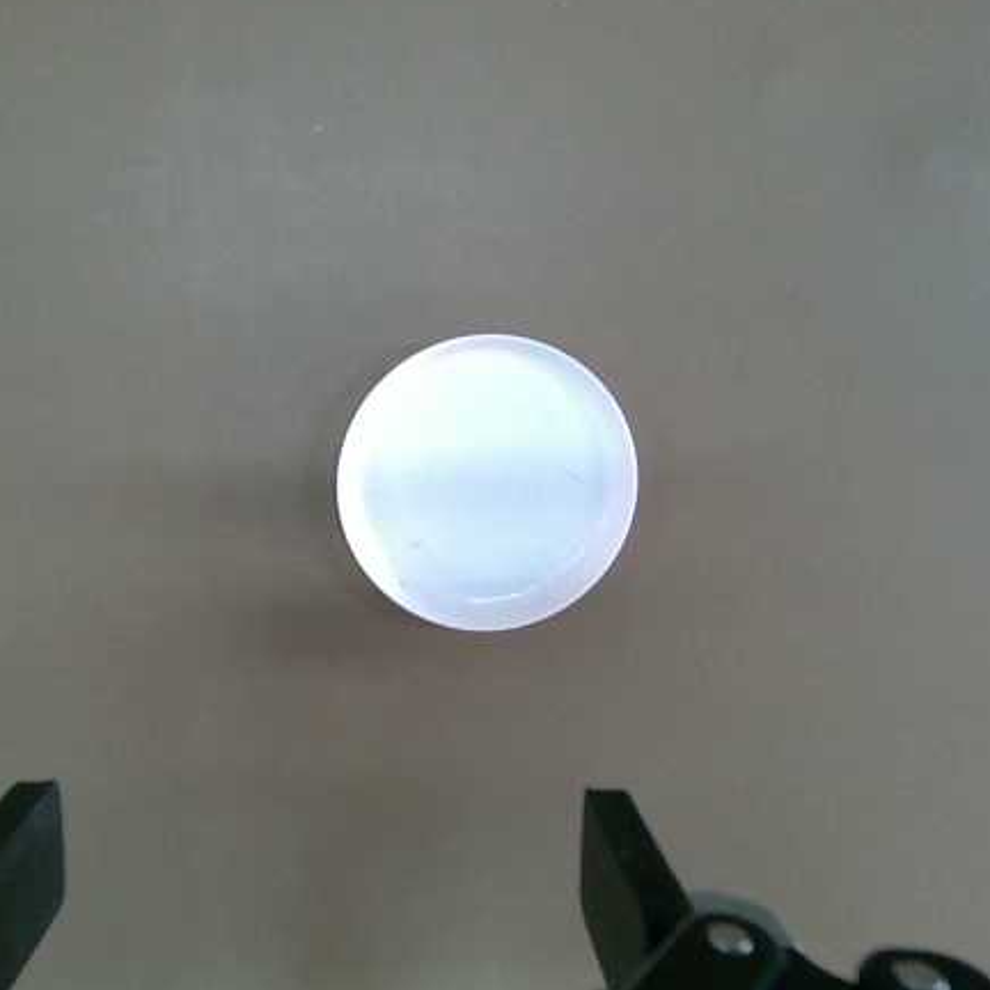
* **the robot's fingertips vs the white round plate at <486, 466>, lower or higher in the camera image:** lower
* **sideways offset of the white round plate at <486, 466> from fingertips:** 8 cm right
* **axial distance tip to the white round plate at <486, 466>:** 39 cm
